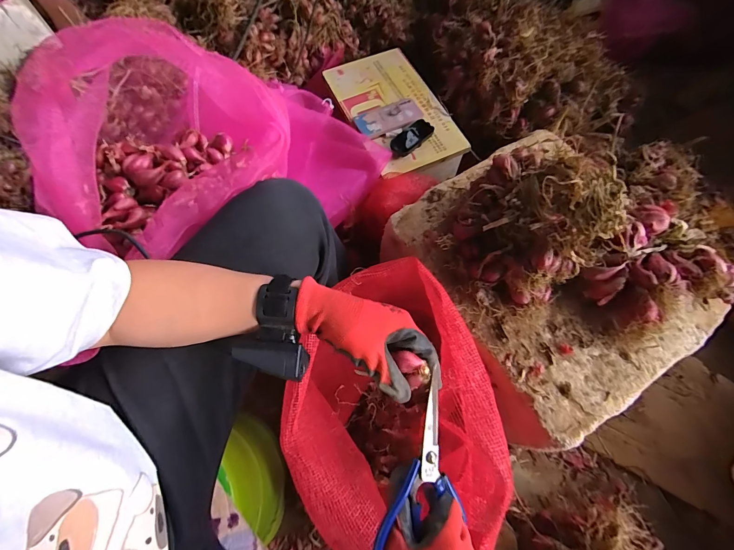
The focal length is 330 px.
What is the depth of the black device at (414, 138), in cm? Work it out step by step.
Opposite edges: (392, 155), (433, 127)
Real span ≈ 11.7 cm
Span in the image = √((433 - 392)² + (155 - 127)²) = 50 px
Distance from the camera = focal length · real span / span in the image = 330 · 11.7 / 50 = 77.2 cm
